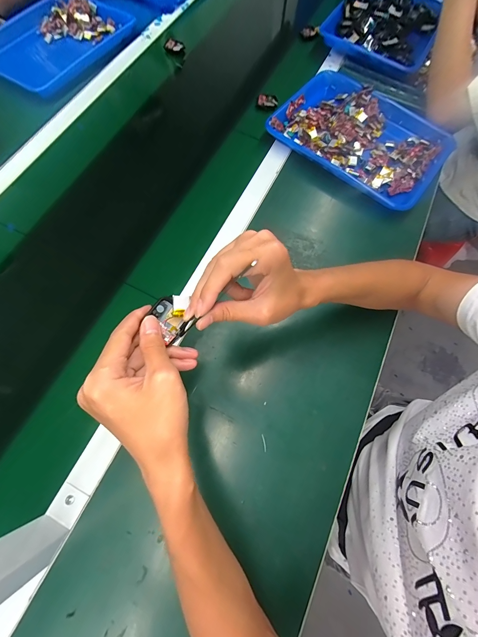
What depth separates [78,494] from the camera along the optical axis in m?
0.359

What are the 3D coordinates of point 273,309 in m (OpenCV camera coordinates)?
(0.032, -0.008, 0.256)

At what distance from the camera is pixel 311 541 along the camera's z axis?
1.139 feet

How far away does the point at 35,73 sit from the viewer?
2.034 feet

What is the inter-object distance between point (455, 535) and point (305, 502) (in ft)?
0.635

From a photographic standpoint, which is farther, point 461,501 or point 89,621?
point 89,621

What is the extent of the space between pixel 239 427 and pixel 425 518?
22.6 cm

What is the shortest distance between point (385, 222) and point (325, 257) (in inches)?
6.59

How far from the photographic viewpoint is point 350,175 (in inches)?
20.87

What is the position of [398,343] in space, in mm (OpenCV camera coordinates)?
(687, 107, 1191)

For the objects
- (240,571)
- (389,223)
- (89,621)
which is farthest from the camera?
(389,223)

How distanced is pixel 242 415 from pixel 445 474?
0.788 feet

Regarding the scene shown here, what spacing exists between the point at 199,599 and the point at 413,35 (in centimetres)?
112.2

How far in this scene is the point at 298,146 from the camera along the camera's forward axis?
1.791 feet

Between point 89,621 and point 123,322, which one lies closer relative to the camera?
point 123,322

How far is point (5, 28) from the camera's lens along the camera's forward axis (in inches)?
25.77

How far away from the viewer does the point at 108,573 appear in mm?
337

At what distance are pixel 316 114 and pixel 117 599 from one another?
860 millimetres

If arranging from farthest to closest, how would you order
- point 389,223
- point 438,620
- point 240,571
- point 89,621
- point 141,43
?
point 141,43
point 389,223
point 89,621
point 240,571
point 438,620

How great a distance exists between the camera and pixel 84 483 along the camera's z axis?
1.195 feet

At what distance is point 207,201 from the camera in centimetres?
58.0

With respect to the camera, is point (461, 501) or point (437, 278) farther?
point (437, 278)

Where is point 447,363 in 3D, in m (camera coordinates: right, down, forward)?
(0.881, 0.189, 1.165)
